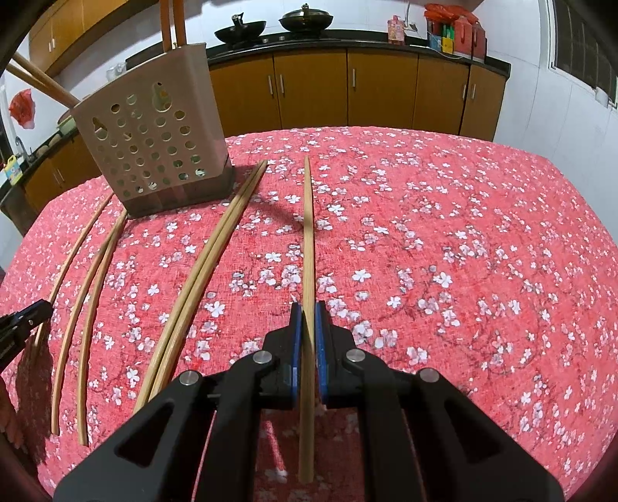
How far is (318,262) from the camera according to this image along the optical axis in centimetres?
15.2

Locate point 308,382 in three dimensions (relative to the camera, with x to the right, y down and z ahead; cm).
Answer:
(0.0, 6.3, 10.2)

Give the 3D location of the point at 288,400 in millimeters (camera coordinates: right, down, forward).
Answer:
(-6, 47, 64)

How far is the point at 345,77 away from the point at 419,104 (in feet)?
1.559

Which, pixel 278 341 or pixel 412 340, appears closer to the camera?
pixel 278 341

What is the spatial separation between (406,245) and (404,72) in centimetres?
134.3

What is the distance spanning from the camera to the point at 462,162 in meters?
0.238

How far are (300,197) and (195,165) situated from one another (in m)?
0.096

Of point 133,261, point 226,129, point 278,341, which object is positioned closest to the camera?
point 278,341

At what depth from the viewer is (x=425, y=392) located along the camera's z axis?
0.058 metres

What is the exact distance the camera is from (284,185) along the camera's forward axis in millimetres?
211

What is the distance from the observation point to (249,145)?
277 mm

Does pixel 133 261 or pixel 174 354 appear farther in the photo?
pixel 133 261

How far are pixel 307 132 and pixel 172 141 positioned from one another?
0.187 m

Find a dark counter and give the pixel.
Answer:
(386, 45)

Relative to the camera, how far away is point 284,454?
0.264 feet

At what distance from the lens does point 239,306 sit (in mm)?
135

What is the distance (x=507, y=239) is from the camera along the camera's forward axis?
0.153 metres
